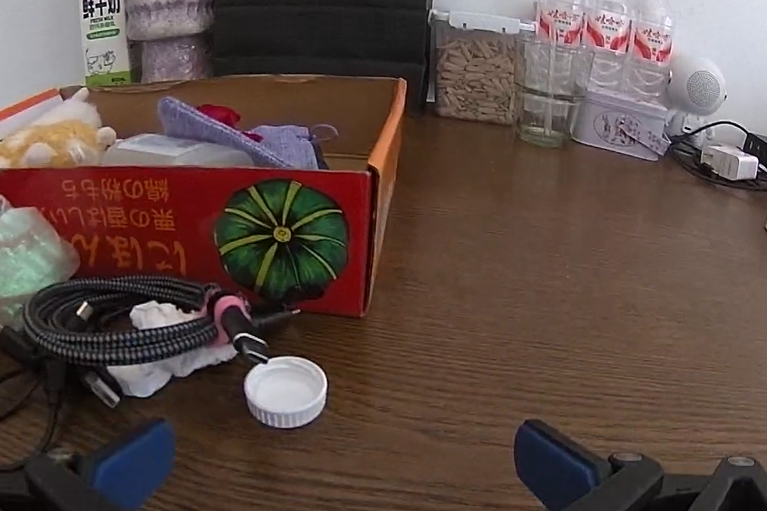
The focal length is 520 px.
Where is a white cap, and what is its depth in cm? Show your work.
Location: (287, 391)
Edges: (244, 392), (327, 392)
Size in pixels = 327 - 244 = 83 px
Actual size ~ 3.0 cm
Distance = focal length * actual size / size in pixels = 520 * 3.0 / 83 = 18.8 cm
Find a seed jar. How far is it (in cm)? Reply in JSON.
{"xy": [477, 71], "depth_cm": 52.5}
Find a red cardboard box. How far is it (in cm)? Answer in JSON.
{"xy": [150, 220], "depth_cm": 22.1}
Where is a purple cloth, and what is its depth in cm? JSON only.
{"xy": [231, 134], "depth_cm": 23.3}
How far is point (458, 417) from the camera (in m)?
0.188
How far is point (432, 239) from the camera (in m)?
0.308
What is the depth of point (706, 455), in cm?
16.5
